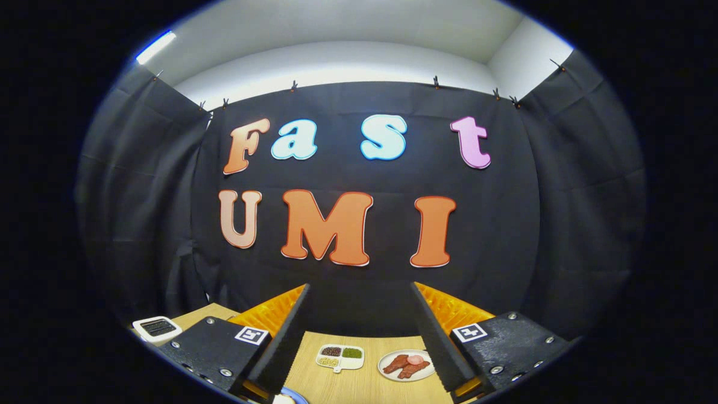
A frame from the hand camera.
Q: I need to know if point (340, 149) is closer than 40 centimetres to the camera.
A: No
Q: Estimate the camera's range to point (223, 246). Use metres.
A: Somewhere near 0.877 metres.
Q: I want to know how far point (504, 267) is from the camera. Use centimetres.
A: 60.0 centimetres, roughly.
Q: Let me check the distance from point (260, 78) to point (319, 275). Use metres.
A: Estimated: 1.863 metres.
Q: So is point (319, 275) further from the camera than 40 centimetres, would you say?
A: Yes
